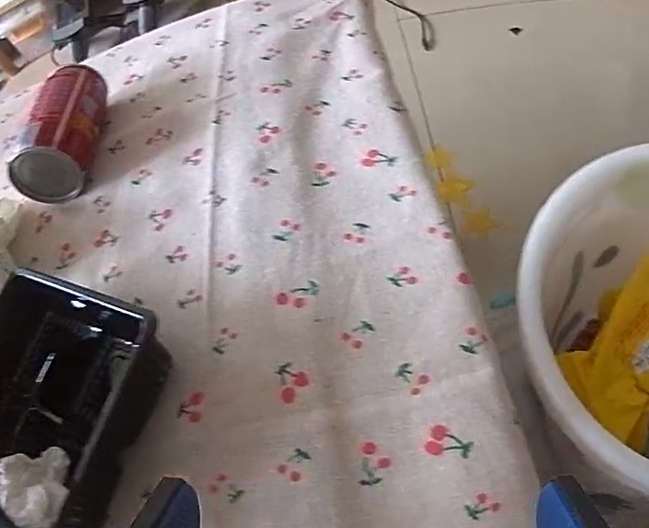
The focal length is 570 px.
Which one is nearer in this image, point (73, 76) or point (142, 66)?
point (73, 76)

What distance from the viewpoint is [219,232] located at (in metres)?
0.280

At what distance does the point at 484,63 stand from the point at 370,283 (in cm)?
65.3

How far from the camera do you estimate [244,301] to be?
253 millimetres

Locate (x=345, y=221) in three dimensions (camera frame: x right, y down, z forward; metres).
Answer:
(0.010, -0.020, 0.271)

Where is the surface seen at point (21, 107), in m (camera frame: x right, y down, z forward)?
(-0.262, -0.142, 0.429)

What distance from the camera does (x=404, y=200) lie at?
26.9 cm

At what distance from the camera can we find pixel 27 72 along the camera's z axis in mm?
1200

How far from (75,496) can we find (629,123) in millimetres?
740

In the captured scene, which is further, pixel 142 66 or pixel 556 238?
pixel 142 66

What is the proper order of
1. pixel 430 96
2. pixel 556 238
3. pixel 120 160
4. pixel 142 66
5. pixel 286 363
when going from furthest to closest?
pixel 430 96 > pixel 142 66 > pixel 120 160 > pixel 556 238 > pixel 286 363

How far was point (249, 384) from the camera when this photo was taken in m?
0.229

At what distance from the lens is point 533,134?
2.241 ft

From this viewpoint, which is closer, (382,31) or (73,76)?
(73,76)

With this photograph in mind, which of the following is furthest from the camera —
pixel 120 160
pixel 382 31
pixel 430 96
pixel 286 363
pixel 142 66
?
pixel 382 31

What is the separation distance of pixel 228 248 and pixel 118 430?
0.102 metres

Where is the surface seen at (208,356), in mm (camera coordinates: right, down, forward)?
(-51, 40, 242)

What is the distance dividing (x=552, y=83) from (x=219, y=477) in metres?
0.719

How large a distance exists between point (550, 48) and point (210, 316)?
742 mm

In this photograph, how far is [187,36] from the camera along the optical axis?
400mm

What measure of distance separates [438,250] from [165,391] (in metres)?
0.136

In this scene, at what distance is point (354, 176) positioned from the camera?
286mm

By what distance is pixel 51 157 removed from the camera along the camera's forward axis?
0.308 meters
